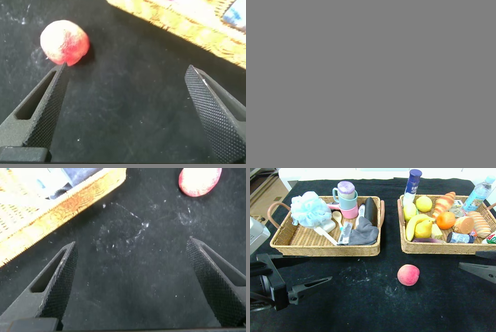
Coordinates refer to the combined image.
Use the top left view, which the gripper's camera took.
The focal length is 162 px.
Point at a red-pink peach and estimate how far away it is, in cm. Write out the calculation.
Location: (64, 42)
Edge pixels: (47, 26), (80, 59)
Size in pixels = √((80 - 47)² + (59 - 26)²) = 47 px
Physical size ≈ 6.9 cm
Depth = focal length · physical size / size in pixels = 162 · 6.9 / 47 = 23.8 cm
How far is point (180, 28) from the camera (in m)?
0.224
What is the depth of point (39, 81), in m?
0.297
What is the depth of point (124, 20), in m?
0.274
